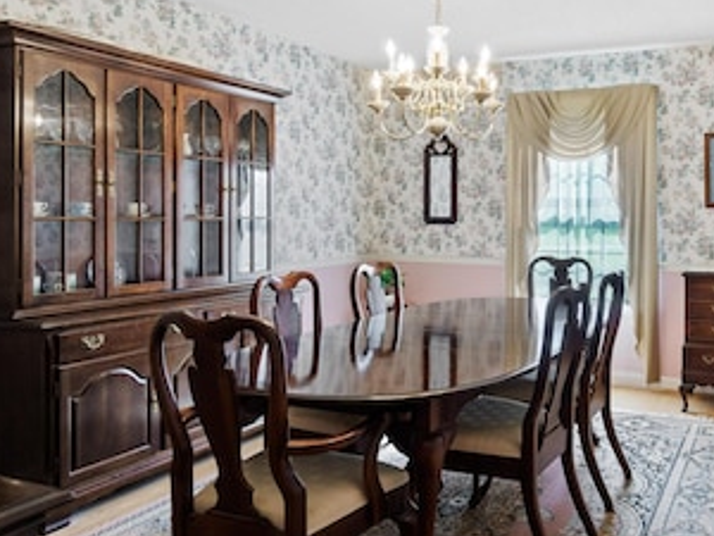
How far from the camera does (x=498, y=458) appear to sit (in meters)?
2.44

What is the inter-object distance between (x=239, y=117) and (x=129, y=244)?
0.98m

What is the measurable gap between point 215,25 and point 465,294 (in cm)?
269

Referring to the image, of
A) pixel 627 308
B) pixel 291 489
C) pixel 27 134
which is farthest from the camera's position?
pixel 627 308

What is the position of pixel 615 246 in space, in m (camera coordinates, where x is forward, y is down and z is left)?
(4.98, -0.16, -1.94)

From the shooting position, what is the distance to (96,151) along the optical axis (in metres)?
3.49

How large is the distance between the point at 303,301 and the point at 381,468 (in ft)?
10.4

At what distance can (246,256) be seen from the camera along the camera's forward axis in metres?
4.37

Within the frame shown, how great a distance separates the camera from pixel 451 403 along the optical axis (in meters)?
2.16

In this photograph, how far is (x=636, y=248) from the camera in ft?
15.6

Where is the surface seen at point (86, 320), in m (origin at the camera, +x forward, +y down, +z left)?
(3.35, 0.21, 1.10)

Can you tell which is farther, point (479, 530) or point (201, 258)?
point (201, 258)

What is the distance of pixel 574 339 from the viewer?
2.42 metres

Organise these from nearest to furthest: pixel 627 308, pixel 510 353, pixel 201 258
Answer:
pixel 510 353 < pixel 201 258 < pixel 627 308

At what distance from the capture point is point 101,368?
3414mm

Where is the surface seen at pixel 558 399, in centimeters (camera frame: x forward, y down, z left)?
(261, 50, -77)

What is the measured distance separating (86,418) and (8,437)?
288 mm

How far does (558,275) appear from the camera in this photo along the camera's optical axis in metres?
4.01

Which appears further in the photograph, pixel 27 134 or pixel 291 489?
pixel 27 134

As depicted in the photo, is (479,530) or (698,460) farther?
(698,460)

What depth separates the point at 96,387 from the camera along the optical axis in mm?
3405

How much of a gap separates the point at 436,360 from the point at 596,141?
3109 millimetres

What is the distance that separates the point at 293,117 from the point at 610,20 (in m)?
2.33
